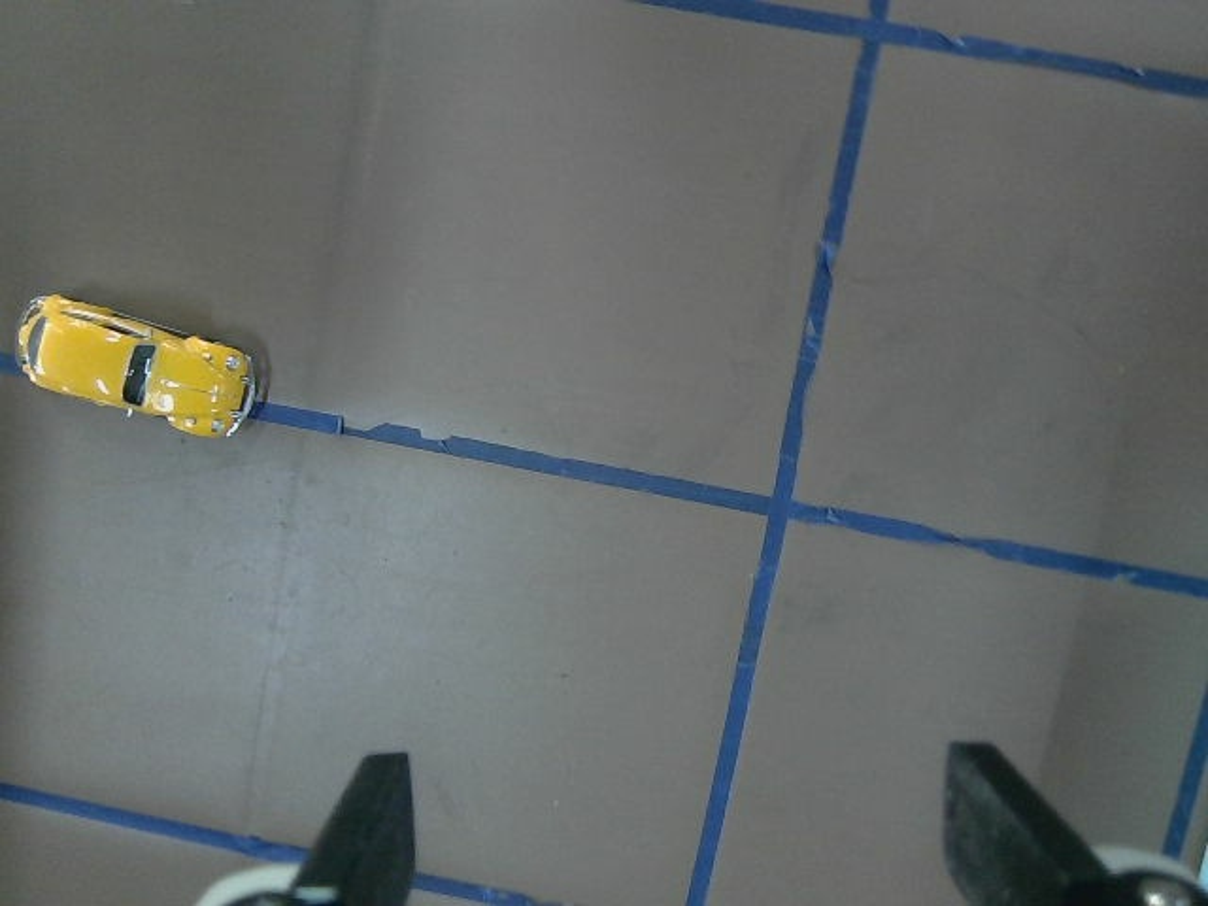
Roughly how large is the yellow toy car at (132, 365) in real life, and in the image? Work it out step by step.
True size ≈ 12.1 cm
Endpoints: (17, 330), (253, 403)
Size in pixels = √((253 - 17)² + (403 - 330)²) = 247 px
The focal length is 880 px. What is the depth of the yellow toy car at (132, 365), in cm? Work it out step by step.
Distance = focal length × true size / size in pixels = 880 × 12.1 / 247 = 43.1 cm
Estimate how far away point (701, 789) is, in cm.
47.0
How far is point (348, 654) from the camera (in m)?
0.474
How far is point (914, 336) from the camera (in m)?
0.443
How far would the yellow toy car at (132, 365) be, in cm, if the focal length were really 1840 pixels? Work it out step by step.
Distance = focal length × true size / size in pixels = 1840 × 12.1 / 247 = 90.1 cm
